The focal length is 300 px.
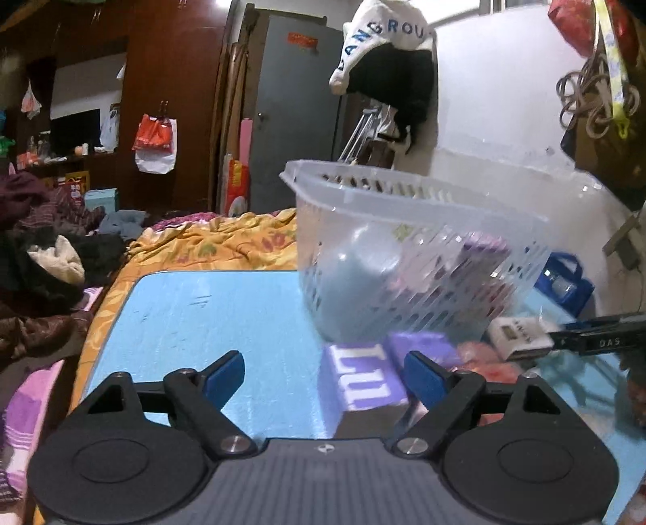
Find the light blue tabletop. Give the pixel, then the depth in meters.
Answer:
[210,307], 0.264 meters

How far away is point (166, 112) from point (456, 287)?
7.785 ft

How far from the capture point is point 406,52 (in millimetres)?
1039

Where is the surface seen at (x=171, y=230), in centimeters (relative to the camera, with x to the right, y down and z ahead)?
(-56.7, -20.9, 101.3)

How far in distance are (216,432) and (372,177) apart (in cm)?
32.7

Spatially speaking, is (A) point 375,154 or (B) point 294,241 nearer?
(B) point 294,241

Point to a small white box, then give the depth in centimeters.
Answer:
(521,337), 19.5 centimeters

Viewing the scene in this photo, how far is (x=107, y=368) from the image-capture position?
174 mm

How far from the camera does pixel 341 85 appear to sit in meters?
1.07

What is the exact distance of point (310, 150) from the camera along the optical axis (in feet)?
8.24

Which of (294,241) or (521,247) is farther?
(294,241)

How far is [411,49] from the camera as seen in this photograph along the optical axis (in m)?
1.04

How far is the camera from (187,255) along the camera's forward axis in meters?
0.90

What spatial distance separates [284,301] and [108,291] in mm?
826

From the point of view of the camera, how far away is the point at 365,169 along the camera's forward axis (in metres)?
0.33

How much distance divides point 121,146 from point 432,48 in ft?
7.27

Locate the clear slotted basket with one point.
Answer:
[424,242]

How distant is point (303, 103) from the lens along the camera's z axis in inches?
89.80

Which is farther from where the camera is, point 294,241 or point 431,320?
point 294,241

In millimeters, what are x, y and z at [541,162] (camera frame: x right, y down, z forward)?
(668, -380, 679)

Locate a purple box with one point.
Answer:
(363, 388)
